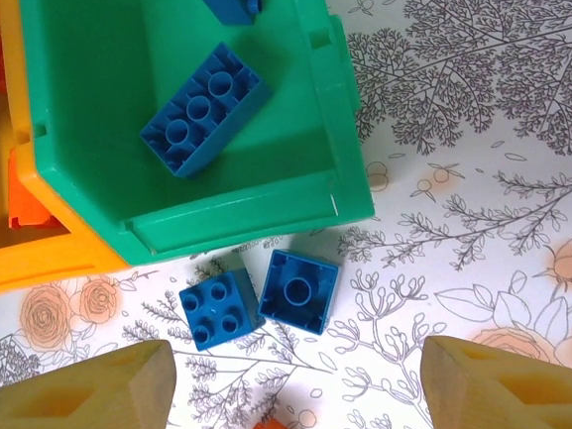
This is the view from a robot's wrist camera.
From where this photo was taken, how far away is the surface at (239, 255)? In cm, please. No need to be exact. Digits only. 21
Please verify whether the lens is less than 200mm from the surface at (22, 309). Nope
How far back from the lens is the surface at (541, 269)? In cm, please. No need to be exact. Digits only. 17
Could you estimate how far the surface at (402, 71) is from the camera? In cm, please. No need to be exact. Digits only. 19
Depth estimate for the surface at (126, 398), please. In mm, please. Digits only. 70
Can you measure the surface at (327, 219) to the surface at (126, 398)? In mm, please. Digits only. 110
